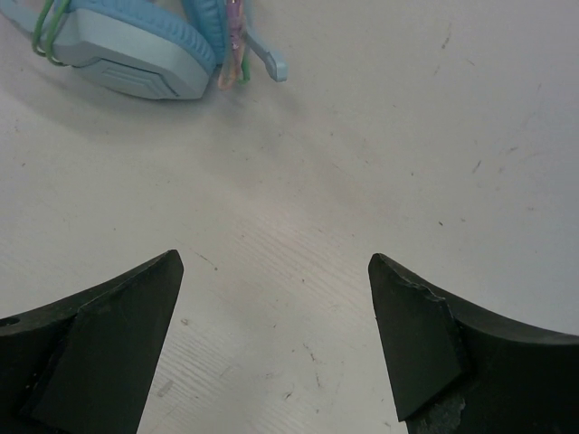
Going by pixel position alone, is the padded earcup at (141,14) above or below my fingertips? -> In the camera image, the padded earcup at (141,14) is above the fingertips.
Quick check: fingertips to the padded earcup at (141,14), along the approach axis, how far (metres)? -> Something like 0.175m.
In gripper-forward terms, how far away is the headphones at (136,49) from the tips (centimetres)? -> 16.2cm more.
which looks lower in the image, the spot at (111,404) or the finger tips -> In the image, the spot at (111,404) appears lower than the finger tips.
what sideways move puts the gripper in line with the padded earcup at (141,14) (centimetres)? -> Approximately 9.5cm left.
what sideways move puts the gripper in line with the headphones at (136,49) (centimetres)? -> Probably 10.0cm left.
